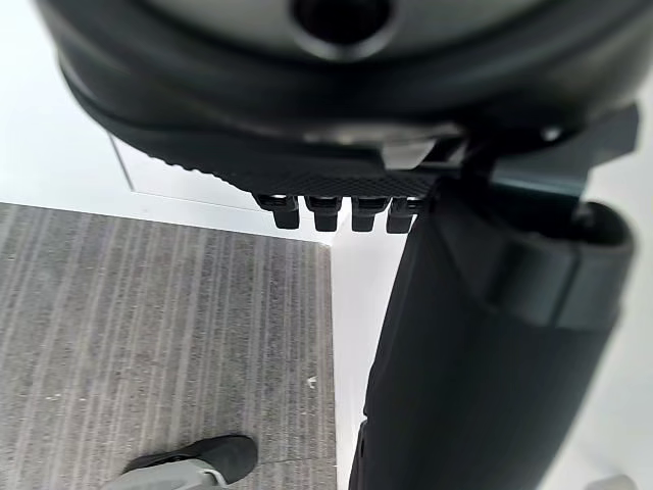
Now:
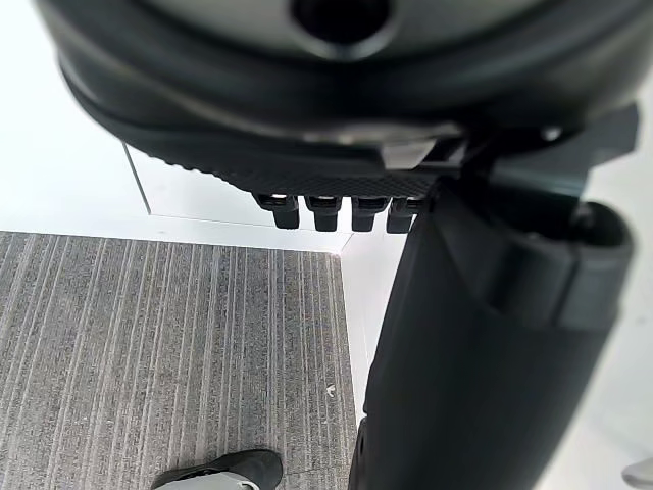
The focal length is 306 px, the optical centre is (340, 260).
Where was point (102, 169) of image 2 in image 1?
[82, 141]
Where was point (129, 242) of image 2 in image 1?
[112, 219]
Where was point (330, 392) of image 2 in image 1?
[310, 383]
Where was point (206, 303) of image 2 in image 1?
[189, 286]
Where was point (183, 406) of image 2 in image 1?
[158, 389]
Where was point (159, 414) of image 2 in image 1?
[134, 396]
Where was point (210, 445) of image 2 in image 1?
[184, 430]
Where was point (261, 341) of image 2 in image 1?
[243, 328]
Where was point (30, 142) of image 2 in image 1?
[8, 109]
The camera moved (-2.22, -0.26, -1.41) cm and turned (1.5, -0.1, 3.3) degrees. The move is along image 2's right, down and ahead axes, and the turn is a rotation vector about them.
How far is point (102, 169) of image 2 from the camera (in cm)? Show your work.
In image 1: (82, 141)
Lens distortion: small
Corrected for the turn = (82, 141) rotated by (-1.5, 0.1, -3.3) degrees = (79, 165)
Parallax in x = 79 - 102 = -23 px
Pixels from centre = 79 - 340 = -261 px
Depth = (focal length * move right - pixels from centre * move ahead) / parallax = (306 * (-2.22) - (-261) * (-1.41)) / (-23) = (-679.32 - 368.01) / (-23) = -1047.33 / (-23) = 45.5 cm
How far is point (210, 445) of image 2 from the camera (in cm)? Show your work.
In image 1: (184, 430)
Lens distortion: small
Corrected for the turn = (184, 430) rotated by (-1.5, 0.1, -3.3) degrees = (193, 449)
Parallax in x = 193 - 210 = -17 px
Pixels from centre = 193 - 340 = -147 px
Depth = (focal length * move right - pixels from centre * move ahead) / parallax = (306 * (-2.22) - (-147) * (-1.41)) / (-17) = (-679.32 - 207.27) / (-17) = -886.59 / (-17) = 52.2 cm
